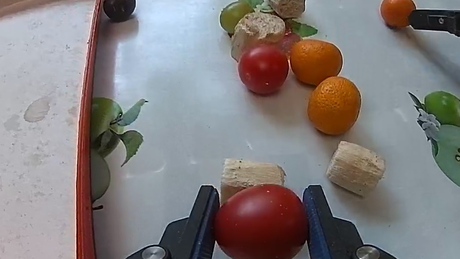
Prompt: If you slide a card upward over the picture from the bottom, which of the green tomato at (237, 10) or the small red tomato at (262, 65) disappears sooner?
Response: the small red tomato

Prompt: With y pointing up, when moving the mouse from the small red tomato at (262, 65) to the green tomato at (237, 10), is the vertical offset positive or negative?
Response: positive

